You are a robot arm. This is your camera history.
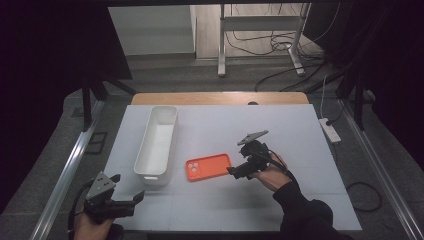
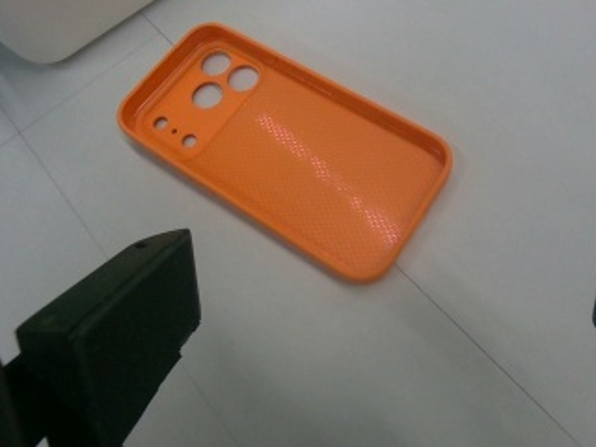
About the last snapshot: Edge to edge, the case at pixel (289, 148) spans 0.076 m.
